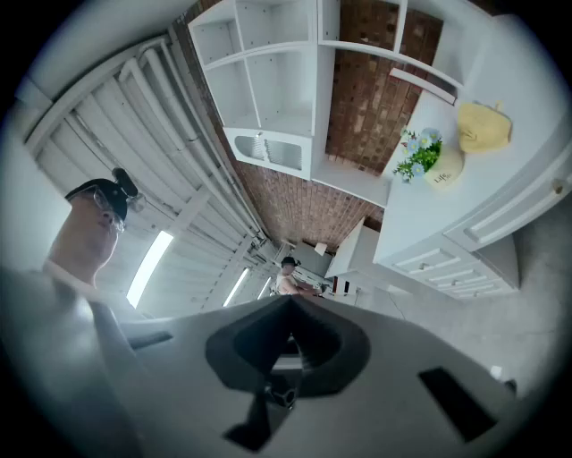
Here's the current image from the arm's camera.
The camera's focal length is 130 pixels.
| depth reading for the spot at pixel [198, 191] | 1.77 m |
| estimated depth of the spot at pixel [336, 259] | 1.90 m |
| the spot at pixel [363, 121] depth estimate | 0.62 m |
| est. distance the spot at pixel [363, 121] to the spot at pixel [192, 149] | 1.71 m |
